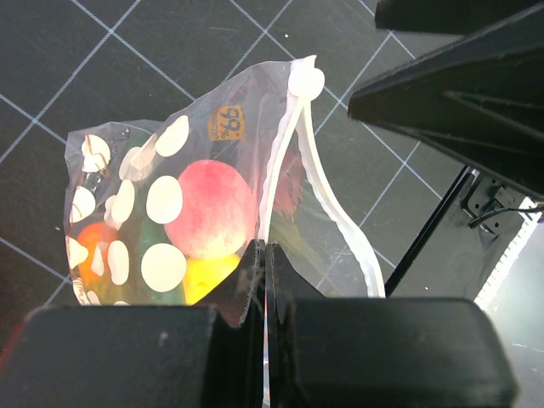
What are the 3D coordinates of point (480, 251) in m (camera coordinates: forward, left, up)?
(0.425, -0.268, -0.058)

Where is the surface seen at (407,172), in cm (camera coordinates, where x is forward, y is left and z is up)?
(39.7, -16.1, 3.9)

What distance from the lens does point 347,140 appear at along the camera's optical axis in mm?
376

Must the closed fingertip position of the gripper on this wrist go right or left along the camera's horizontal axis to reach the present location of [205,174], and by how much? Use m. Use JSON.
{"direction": "left", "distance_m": 0.035}

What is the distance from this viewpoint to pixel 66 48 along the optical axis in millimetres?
303

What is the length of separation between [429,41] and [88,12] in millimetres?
370

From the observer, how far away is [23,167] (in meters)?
0.300

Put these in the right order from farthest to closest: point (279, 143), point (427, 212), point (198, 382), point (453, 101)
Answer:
point (427, 212), point (279, 143), point (453, 101), point (198, 382)

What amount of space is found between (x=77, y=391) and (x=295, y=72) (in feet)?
0.504

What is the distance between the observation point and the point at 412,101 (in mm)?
116

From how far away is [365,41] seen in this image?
0.374 metres

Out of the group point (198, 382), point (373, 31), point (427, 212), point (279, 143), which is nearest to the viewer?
point (198, 382)

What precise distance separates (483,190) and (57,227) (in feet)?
1.563

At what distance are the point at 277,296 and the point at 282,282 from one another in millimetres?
11

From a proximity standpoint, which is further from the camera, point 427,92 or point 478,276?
point 478,276

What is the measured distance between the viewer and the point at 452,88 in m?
0.106

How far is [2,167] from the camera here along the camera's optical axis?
296 millimetres

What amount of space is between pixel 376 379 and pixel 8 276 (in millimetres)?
373

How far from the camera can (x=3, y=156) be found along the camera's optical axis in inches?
11.63

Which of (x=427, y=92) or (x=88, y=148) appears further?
(x=88, y=148)

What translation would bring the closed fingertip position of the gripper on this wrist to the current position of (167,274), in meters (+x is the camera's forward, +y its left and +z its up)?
(0.047, 0.059, -0.023)

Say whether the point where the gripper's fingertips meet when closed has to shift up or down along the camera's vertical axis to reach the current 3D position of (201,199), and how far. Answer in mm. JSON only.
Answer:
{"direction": "up", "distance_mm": 22}

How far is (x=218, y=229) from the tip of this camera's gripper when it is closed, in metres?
0.042

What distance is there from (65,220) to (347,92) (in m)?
0.316

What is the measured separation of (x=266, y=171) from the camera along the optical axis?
159 millimetres

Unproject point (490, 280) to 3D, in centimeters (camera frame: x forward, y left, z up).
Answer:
(43.2, -28.6, -9.8)
